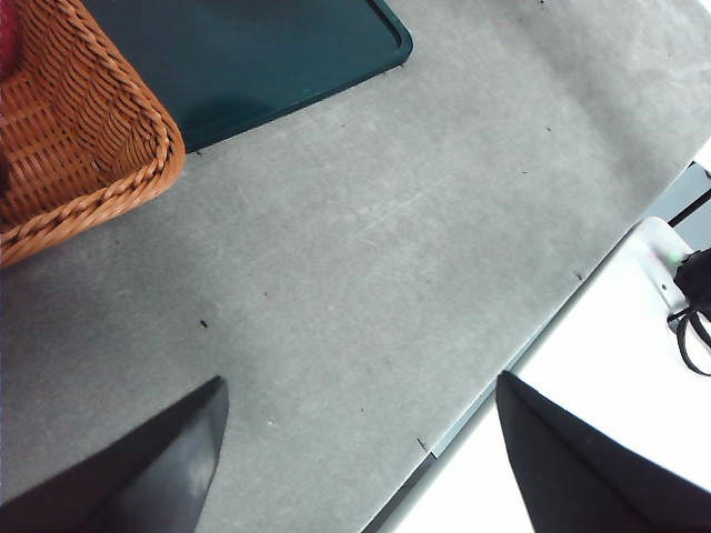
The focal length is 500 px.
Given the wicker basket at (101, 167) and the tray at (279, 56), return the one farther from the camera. the tray
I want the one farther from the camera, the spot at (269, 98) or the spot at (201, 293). the spot at (269, 98)
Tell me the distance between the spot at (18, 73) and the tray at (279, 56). 182 mm
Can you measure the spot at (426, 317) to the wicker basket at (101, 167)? 235 mm
